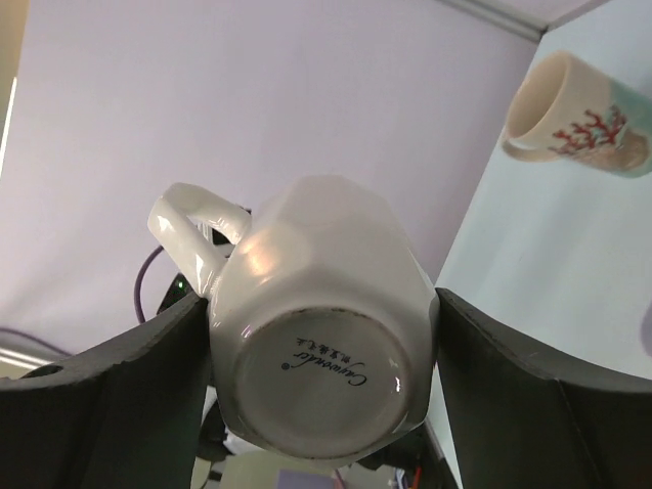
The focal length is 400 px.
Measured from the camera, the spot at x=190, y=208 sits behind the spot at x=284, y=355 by 53 mm.
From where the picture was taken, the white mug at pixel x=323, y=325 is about 96 mm away.
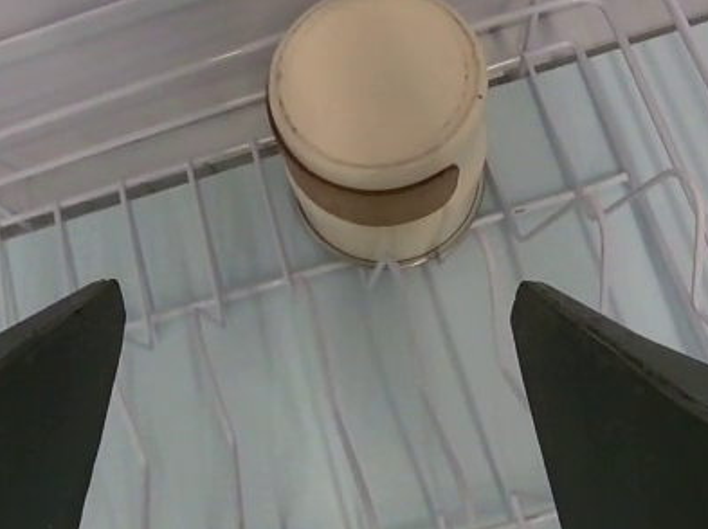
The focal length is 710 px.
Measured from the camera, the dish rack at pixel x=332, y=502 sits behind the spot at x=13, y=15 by 60 mm.
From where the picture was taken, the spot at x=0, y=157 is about 273 mm away.
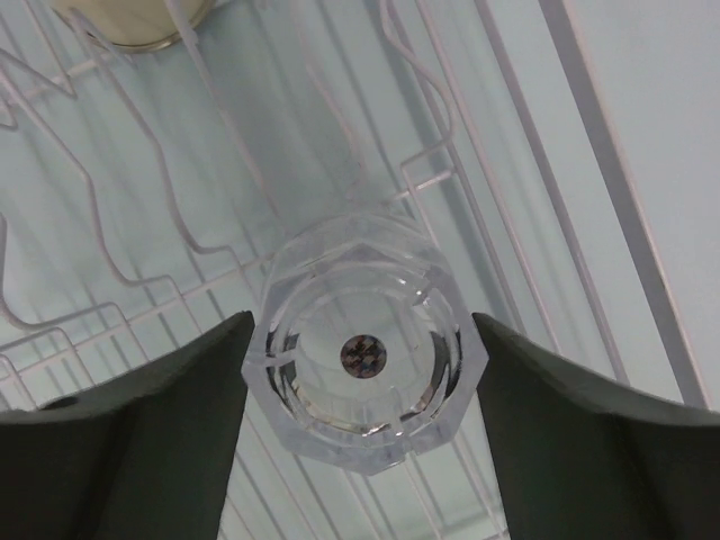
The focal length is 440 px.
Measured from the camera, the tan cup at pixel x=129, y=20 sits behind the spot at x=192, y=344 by 77 mm.
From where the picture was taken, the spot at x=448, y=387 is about 122 mm away.
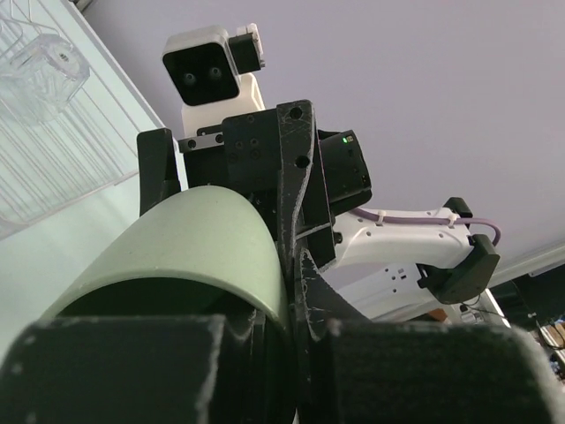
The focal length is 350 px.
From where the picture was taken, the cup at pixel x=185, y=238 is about 101 mm away.
